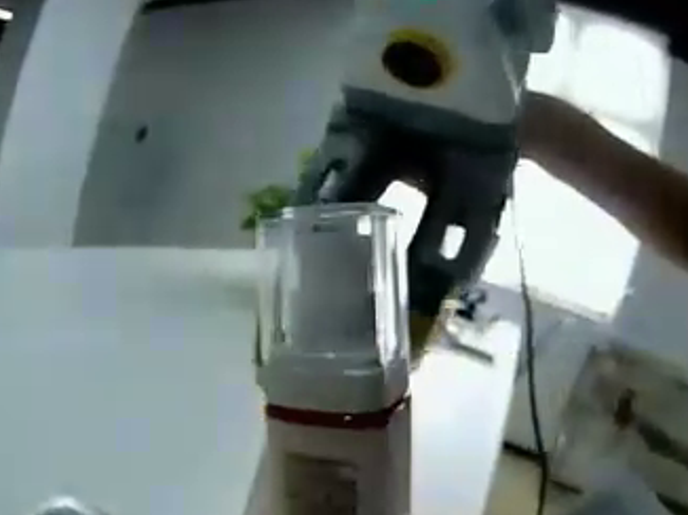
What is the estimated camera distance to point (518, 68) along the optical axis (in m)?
0.15

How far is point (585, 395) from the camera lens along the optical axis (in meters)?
1.98

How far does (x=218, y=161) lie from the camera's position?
9.169ft

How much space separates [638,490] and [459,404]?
0.49 m

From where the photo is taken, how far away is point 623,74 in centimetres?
204.3

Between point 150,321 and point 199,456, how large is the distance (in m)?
0.38

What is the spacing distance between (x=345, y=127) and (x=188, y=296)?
2.654 ft

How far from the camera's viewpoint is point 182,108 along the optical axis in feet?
9.41

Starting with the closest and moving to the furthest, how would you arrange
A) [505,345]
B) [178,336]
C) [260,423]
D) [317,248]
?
[317,248] → [260,423] → [178,336] → [505,345]

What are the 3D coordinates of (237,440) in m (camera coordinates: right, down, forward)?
(-0.111, 0.187, 0.428)

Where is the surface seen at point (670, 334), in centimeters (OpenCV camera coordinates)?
(173.7, 32.7, 189.8)

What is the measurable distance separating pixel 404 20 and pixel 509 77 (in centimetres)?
4.2

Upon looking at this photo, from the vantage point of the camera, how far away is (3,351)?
439 millimetres

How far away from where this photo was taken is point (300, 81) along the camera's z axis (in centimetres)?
263.8

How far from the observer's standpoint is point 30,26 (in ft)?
6.11

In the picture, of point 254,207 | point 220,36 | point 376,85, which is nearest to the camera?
point 376,85

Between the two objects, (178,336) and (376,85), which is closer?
(376,85)

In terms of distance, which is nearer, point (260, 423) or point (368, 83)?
point (368, 83)

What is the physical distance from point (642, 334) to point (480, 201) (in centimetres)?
236.9

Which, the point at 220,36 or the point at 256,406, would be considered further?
the point at 220,36

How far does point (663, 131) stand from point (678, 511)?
82.74 inches

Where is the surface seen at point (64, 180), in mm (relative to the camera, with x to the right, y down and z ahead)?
(-1745, -556, 2419)

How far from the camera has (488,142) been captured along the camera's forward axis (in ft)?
0.57
